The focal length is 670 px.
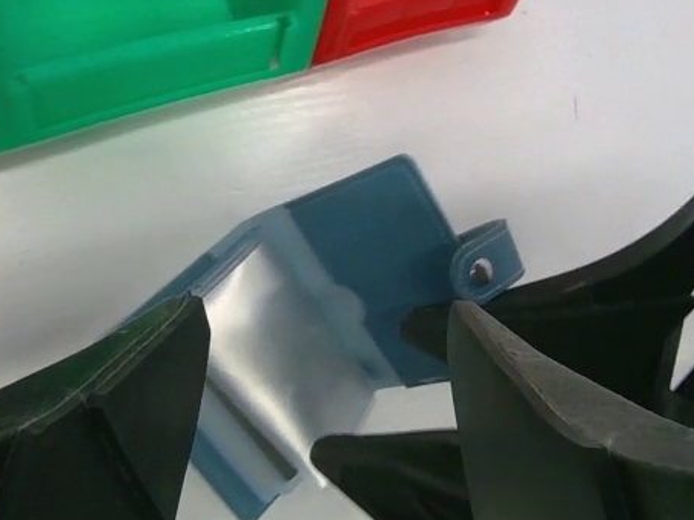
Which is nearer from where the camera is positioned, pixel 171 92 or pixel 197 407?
pixel 197 407

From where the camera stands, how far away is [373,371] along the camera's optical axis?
11.69 inches

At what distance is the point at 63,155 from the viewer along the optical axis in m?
0.238

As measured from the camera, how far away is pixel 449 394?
1.132 ft

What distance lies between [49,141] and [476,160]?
0.209 m

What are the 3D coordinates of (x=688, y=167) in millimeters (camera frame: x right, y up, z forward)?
(237, 64, 459)

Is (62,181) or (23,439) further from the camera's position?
(62,181)

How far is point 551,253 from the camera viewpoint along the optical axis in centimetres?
38.4

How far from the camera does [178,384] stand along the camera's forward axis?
0.128 meters

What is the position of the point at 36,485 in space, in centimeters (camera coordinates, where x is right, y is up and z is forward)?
(-3.4, -2.4, 7.2)

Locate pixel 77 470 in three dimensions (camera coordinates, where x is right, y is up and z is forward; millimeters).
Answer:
(-33, -26, 83)

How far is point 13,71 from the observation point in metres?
0.182

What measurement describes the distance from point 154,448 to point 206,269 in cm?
15.7

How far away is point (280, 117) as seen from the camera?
28.5 cm

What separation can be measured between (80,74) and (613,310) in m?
0.177

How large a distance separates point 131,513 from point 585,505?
7.0cm

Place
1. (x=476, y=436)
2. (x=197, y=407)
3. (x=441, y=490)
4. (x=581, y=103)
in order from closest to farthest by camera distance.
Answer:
1. (x=476, y=436)
2. (x=197, y=407)
3. (x=441, y=490)
4. (x=581, y=103)

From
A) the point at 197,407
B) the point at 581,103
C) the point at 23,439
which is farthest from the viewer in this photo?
the point at 581,103

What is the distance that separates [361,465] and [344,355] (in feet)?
0.323

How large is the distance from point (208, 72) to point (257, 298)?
92mm

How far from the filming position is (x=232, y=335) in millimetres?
264

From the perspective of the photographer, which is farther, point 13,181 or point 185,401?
point 13,181

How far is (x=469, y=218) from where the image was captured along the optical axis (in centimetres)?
34.8
